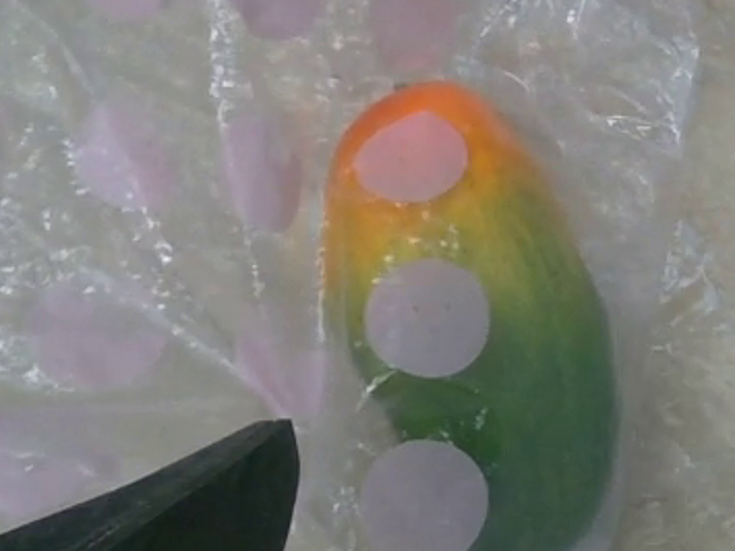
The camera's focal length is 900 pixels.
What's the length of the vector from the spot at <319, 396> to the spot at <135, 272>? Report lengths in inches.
2.5 inches
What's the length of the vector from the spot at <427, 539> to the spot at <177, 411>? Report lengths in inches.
3.6 inches
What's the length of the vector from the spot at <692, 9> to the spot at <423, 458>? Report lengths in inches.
6.1 inches
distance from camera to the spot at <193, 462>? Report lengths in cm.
12.3 centimetres
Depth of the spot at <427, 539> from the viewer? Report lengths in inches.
8.0 inches
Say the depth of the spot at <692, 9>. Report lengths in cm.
25.2 centimetres
